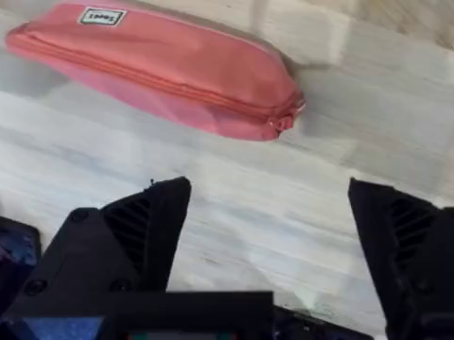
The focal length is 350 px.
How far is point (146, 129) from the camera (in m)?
0.381
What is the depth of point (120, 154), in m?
0.403
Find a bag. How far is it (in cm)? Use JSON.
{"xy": [150, 70], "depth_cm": 26.6}
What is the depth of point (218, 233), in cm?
43.9
